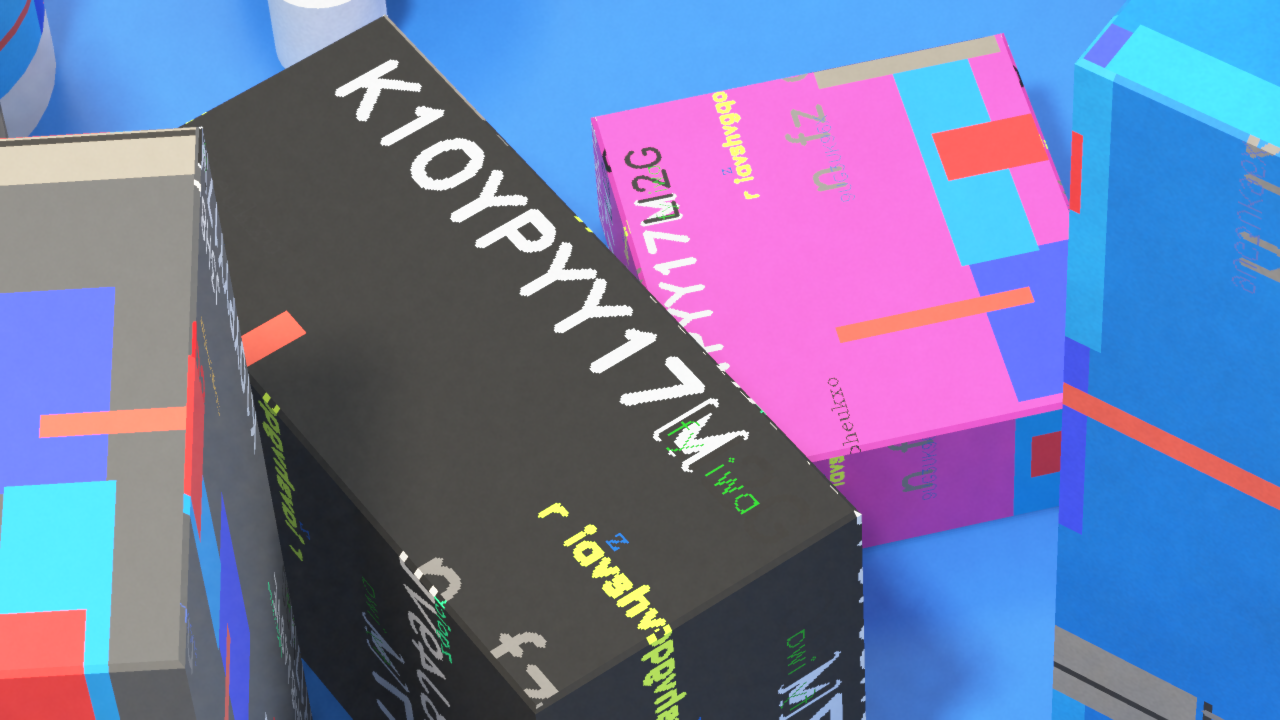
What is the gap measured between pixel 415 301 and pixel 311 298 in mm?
17

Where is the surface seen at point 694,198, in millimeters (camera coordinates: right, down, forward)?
(10, -28, 813)

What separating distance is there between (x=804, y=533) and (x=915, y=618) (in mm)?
88

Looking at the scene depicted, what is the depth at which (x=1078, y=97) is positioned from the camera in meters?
0.610

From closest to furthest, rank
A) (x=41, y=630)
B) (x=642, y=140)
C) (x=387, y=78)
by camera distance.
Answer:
(x=41, y=630) < (x=387, y=78) < (x=642, y=140)

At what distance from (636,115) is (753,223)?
0.033 metres

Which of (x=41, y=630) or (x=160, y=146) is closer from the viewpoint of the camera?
(x=41, y=630)

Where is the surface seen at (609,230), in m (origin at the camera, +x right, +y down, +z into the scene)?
(-0.006, -0.023, 0.835)

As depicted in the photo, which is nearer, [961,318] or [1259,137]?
[1259,137]

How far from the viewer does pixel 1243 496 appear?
0.652 metres

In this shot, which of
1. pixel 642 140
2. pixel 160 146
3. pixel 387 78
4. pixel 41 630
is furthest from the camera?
pixel 642 140

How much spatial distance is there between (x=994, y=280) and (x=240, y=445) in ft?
0.568

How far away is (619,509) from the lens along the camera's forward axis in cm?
71.1

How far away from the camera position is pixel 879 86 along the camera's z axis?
32.56 inches

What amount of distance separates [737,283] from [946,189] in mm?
42

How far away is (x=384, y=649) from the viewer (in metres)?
0.742

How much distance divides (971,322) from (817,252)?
3.1 cm

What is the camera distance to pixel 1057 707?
72.1cm

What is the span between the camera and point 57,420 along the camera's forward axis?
2.023 feet

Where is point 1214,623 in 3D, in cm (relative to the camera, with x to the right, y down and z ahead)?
(8.4, 3.9, 67.9)

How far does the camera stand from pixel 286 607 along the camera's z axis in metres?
0.731

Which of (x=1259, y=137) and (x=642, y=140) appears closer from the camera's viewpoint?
(x=1259, y=137)

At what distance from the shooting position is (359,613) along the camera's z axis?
74.4 centimetres
